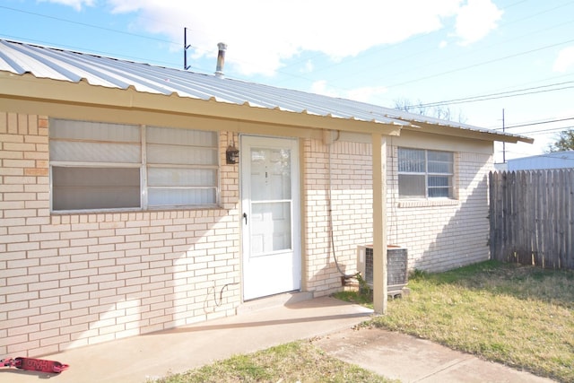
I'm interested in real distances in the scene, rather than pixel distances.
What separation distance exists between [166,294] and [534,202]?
313 inches

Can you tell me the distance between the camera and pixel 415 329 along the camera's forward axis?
503 cm

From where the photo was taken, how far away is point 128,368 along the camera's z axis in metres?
3.99

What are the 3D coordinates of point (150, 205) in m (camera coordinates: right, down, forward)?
(-1.63, 0.17, 5.06)

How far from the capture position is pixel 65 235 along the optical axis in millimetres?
4379

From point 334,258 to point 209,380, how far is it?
3314 mm

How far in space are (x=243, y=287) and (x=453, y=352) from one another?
268 cm

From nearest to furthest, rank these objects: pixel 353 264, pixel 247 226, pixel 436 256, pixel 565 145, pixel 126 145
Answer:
pixel 126 145 → pixel 247 226 → pixel 353 264 → pixel 436 256 → pixel 565 145

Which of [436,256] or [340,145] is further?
[436,256]

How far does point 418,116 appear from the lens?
954 centimetres

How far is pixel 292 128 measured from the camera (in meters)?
6.18

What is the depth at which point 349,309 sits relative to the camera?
583 centimetres

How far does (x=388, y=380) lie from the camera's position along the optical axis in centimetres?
373

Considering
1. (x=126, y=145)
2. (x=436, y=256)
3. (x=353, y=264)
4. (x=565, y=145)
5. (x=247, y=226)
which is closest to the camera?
(x=126, y=145)

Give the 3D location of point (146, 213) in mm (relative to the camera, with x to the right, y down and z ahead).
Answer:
(-1614, 248, 4891)

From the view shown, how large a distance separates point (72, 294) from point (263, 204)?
8.71ft

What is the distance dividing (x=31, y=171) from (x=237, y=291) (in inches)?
110

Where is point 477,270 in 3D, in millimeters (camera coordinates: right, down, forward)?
(3866, 1601, 8625)

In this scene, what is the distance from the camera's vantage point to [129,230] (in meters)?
4.77

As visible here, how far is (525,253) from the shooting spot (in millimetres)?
9234

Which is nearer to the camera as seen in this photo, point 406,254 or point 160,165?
point 160,165

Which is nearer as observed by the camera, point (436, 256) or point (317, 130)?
point (317, 130)

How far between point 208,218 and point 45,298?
195cm
